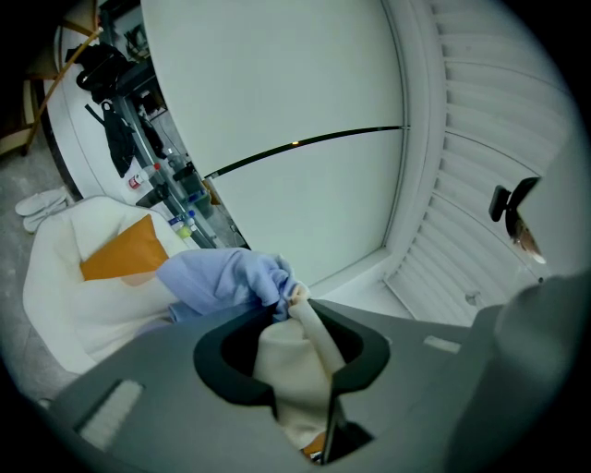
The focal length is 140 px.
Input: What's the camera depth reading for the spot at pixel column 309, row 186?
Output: I'd estimate 37.9 inches.
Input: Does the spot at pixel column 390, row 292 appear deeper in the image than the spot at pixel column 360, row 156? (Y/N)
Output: Y
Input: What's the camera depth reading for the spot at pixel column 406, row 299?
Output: I'd estimate 80.0 inches.
